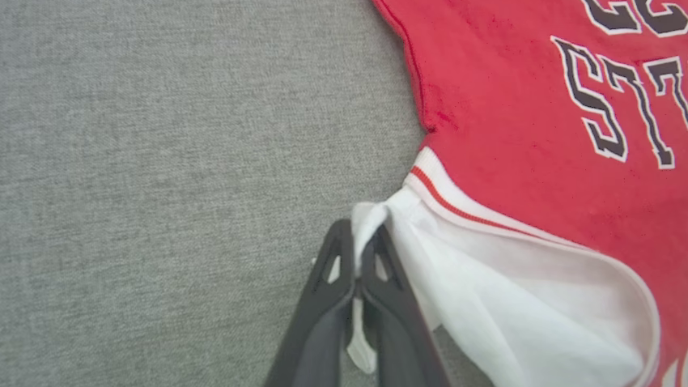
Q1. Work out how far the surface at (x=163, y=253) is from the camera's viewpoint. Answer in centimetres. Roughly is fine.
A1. about 13 cm

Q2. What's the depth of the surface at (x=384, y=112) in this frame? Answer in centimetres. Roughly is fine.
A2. about 17 cm

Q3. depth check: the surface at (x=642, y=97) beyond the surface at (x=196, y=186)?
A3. yep

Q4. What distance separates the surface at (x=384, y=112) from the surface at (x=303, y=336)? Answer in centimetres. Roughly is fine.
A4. about 12 cm

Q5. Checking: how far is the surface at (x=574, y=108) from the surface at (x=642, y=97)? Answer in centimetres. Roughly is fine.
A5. about 5 cm

